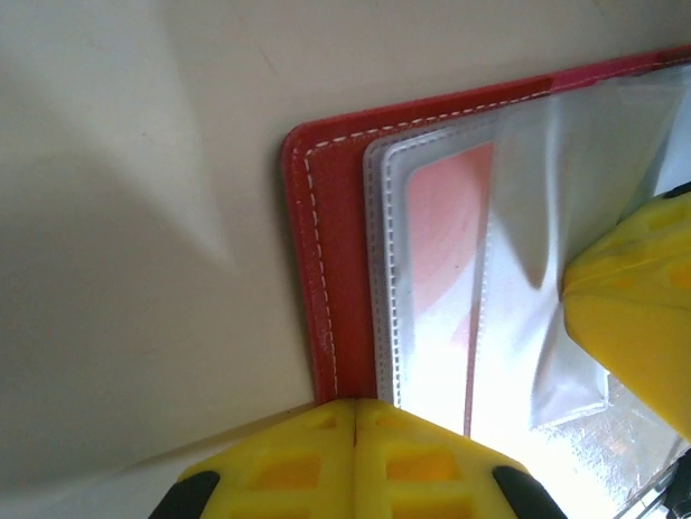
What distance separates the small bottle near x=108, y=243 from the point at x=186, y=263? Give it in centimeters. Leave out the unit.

not in frame

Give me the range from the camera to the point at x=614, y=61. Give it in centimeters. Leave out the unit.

9.9

